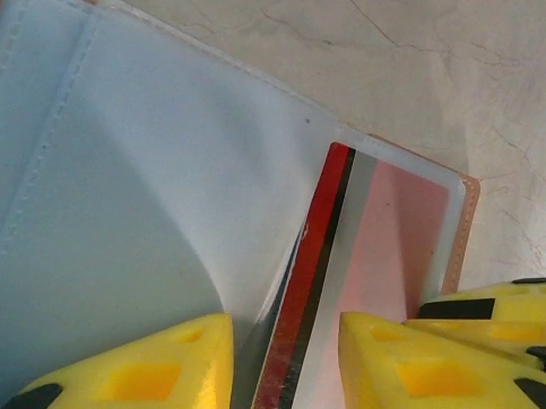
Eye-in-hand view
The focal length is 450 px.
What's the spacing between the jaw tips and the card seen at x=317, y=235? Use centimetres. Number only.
2.4
